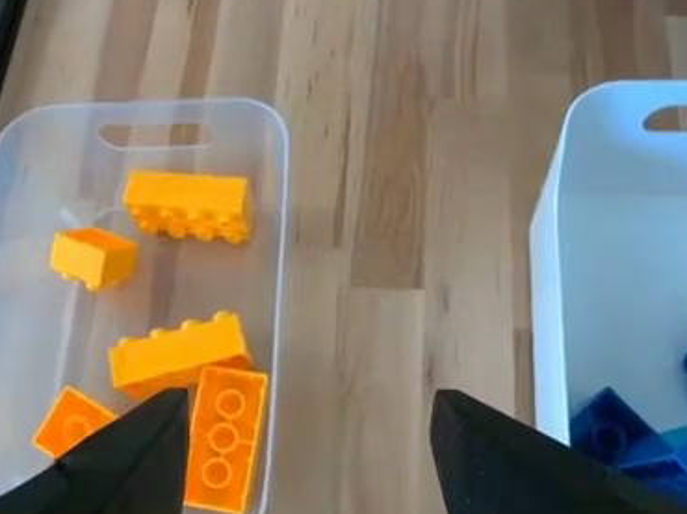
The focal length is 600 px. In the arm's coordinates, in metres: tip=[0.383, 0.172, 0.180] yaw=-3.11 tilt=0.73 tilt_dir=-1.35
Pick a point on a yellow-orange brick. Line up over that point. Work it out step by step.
Yellow-orange brick: at (156, 362)
Spot straight below the gripper: (359, 497)
Offset right in the picture ~ -0.090 m
Offset up in the picture ~ 0.061 m
Picture right, in the arm's axes = (cos(yaw), sin(yaw)) = (cos(-3.11), sin(-3.11)) = (-1.000, -0.032)
Picture up, in the arm's axes = (-sin(yaw), cos(yaw)) = (0.032, -1.000)
Move = offset right * picture right + offset up * picture up = -0.090 * (-1.000, -0.032) + 0.061 * (0.032, -1.000) = (0.092, -0.058) m
Target = tip + move = (0.383, 0.172) + (0.092, -0.058) = (0.475, 0.114) m
Distance to move = sqrt(0.092**2 + (-0.058)**2) = 0.109 m
Lined up before moving (within 0.02 m)? 0.109 >= 0.02, so no
